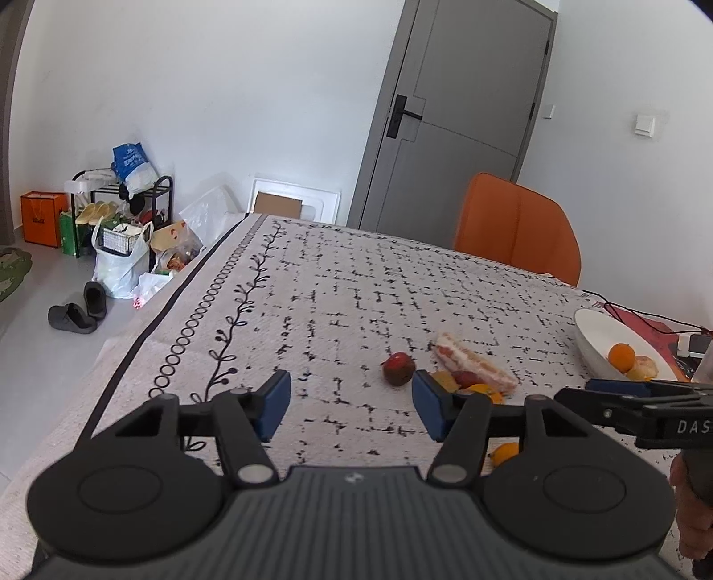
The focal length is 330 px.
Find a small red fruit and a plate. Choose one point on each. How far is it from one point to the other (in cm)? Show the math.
Small red fruit: at (399, 367), depth ≈ 24.1 cm
Plate: at (597, 331), depth ≈ 39.6 cm
Difference across the image ≈ 33.0 cm
Depth difference = 39.6 − 24.1 = 15.5 cm
Total distance = √(difference across the image² + depth difference²) = √(33.0² + 15.5²) = 36.5 cm
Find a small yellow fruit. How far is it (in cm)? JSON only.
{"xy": [501, 453], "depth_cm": 18.8}
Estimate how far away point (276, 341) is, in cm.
25.7
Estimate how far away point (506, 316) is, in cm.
39.1
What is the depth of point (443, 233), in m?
1.834
